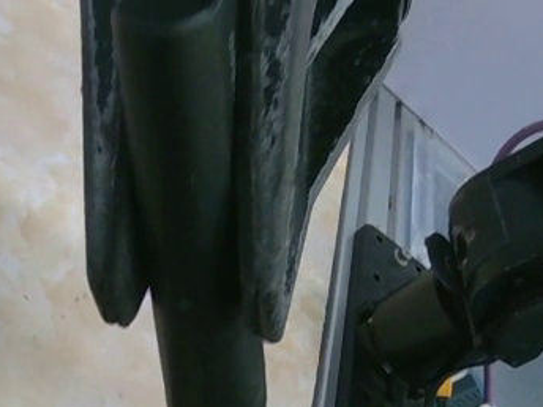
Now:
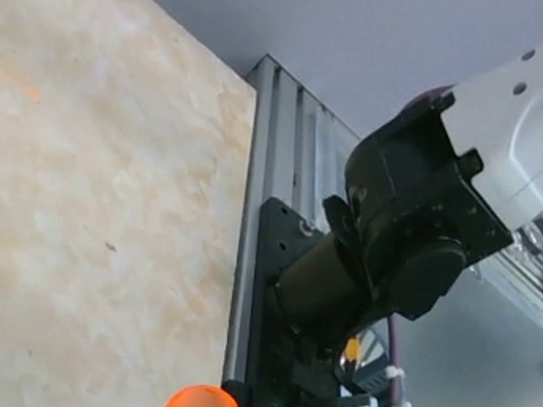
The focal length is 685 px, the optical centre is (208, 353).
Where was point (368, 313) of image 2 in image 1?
[468, 356]
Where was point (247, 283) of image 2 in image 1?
[338, 316]
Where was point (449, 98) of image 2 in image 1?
out of view
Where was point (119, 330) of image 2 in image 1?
hidden
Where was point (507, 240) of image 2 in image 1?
out of view
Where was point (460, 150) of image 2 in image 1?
out of view
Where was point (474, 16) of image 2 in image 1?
out of view
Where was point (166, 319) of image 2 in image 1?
hidden
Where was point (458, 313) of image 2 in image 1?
out of view
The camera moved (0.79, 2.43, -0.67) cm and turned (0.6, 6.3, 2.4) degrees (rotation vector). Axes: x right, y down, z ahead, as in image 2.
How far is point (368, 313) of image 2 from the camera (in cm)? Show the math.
In image 1: (468, 356)
Lens distortion: small
With the camera's turn undone = (468, 356) rotated by (-0.6, -6.3, -2.4) degrees = (385, 354)
Parallax in y = 354 - 313 = 41 px
Pixels from centre = 354 - 353 = 1 px
Depth = (focal length * move down - pixels from centre * move ahead) / parallax = (685 * 2.43 - 1 * (-0.67)) / 41 = (1664.55 - (-0.67)) / 41 = 1665.22 / 41 = 40.6 cm
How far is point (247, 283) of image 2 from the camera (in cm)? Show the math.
In image 1: (338, 316)
Lens distortion: small
With the camera's turn undone = (338, 316) rotated by (-0.6, -6.3, -2.4) degrees = (260, 320)
Parallax in y = 320 - 283 = 37 px
Pixels from centre = 320 - 353 = -33 px
Depth = (focal length * move down - pixels from centre * move ahead) / parallax = (685 * 2.43 - (-33) * (-0.67)) / 37 = (1664.55 - 22.11) / 37 = 1642.44 / 37 = 44.4 cm
